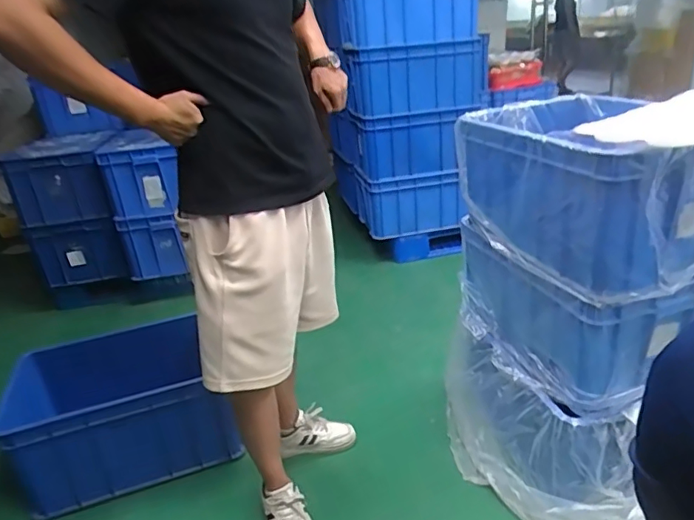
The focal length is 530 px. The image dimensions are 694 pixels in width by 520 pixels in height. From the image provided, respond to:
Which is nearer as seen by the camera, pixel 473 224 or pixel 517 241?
pixel 517 241

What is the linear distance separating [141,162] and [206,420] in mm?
1541

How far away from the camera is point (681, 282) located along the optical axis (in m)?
1.078

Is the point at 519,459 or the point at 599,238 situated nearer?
the point at 599,238

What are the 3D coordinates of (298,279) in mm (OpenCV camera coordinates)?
(-105, 43, 1179)

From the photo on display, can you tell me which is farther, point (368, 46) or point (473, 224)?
point (368, 46)

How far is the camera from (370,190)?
2.816m

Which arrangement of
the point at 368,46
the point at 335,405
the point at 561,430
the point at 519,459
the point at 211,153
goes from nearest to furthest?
the point at 211,153, the point at 561,430, the point at 519,459, the point at 335,405, the point at 368,46

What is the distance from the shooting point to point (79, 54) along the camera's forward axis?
33.95 inches

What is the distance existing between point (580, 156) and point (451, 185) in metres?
1.773

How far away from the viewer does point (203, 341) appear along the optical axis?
1.154 m

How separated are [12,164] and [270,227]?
200.9cm

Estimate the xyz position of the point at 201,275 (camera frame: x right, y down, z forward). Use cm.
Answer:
(-29.3, 3.0, 108.6)

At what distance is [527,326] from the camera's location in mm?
1347

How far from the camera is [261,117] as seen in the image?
1074 mm

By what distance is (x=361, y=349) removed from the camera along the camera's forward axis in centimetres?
231.1

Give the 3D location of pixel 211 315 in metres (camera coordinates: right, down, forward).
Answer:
(-0.284, 0.117, 1.124)

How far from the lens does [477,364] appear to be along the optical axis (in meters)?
1.551

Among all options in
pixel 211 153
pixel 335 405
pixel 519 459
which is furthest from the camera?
pixel 335 405

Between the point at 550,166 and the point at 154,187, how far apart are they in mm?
2047

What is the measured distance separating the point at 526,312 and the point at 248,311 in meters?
0.695

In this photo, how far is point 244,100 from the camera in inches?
40.66

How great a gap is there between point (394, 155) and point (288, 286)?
1911 mm
